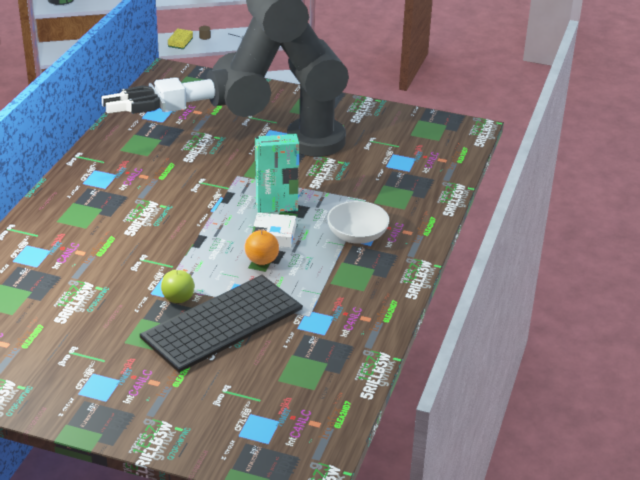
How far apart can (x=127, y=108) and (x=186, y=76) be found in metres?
0.54

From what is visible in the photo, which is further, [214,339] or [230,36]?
[230,36]

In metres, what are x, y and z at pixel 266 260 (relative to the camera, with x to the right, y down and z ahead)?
(-0.111, 0.042, 2.586)

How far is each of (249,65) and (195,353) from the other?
2.482 ft

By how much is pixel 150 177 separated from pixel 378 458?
90.2cm

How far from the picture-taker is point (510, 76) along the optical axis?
4.74 m

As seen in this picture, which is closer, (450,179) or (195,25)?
(450,179)

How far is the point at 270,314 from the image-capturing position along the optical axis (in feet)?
8.06

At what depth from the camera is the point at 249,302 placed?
248.5 cm

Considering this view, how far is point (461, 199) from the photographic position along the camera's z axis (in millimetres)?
2833

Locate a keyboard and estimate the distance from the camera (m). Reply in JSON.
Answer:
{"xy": [220, 322], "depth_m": 2.432}

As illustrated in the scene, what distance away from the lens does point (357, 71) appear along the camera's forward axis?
4.74 metres

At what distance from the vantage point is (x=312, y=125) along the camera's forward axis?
294.5 cm

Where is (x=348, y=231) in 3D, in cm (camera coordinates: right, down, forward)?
(6.2, -1.8, 271.2)

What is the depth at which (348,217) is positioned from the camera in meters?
2.74

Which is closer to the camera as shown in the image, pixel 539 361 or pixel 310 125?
pixel 310 125

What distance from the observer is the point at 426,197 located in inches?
111.67

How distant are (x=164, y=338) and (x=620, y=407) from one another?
142.6 cm
